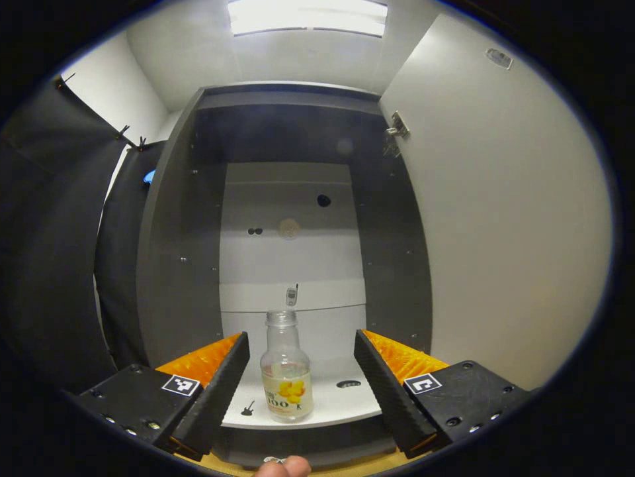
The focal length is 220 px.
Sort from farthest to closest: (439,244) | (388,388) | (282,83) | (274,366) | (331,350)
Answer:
(331,350) → (282,83) → (439,244) → (274,366) → (388,388)

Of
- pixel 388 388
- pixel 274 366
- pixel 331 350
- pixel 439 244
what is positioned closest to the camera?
pixel 388 388

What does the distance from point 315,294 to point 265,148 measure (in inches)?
15.78

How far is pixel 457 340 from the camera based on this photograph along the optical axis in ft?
0.610

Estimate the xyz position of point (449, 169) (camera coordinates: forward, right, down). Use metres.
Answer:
(0.210, 0.162, -0.095)

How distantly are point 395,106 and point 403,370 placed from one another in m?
0.413

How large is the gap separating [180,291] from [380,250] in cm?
36.1

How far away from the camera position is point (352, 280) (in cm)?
48.6

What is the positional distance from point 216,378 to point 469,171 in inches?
11.50

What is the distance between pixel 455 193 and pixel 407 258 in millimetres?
146

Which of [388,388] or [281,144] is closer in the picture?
[388,388]

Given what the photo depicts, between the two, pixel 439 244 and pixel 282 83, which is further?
pixel 282 83

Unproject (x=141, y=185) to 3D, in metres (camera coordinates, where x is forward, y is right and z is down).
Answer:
(0.628, -0.724, -0.256)

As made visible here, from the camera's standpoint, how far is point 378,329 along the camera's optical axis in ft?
1.302

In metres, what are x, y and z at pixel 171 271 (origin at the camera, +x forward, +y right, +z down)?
(0.219, -0.184, 0.048)

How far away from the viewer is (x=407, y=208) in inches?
12.21

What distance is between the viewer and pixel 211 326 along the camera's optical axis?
1.098 feet

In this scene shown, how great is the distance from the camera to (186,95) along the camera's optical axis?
1.120 m

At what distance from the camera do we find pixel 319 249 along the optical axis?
490mm

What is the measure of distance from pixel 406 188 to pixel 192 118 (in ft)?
1.210

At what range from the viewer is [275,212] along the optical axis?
0.492m

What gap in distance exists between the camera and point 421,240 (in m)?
0.281
